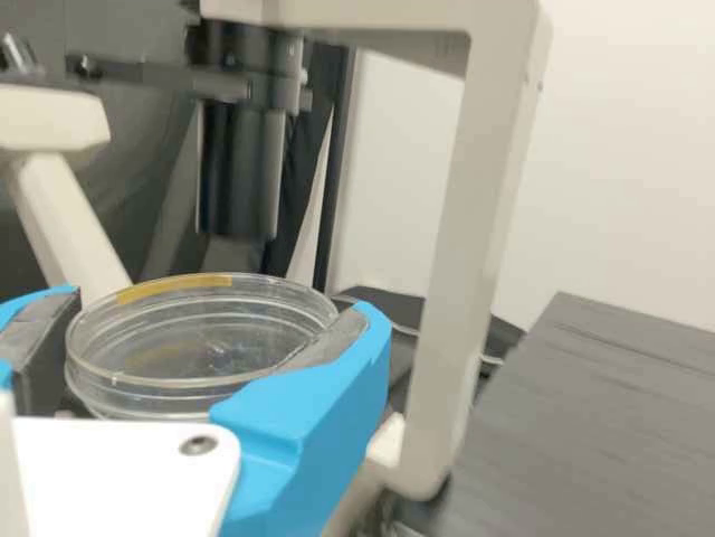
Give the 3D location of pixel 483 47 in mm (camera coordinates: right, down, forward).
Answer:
(49, -85, 196)

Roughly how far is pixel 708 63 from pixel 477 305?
2.758 feet

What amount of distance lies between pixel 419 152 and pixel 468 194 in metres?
0.890

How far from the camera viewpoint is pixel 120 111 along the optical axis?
773 mm

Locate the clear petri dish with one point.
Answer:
(208, 340)

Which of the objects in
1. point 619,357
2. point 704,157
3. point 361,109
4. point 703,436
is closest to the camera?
point 703,436

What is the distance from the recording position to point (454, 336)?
22.5 centimetres

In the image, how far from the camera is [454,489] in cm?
26.2

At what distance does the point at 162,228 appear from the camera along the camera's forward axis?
95.7 centimetres

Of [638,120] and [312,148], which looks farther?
[312,148]

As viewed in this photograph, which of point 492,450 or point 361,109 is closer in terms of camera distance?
point 492,450

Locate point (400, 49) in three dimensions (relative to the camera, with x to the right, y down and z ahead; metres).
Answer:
(0.020, -0.101, 0.235)

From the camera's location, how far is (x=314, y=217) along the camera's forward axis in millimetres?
1258

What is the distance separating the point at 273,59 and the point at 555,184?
31.19 inches

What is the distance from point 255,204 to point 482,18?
159 mm

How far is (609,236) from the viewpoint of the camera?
2.997ft

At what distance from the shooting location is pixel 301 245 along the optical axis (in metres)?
1.293

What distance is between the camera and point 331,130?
1168 millimetres
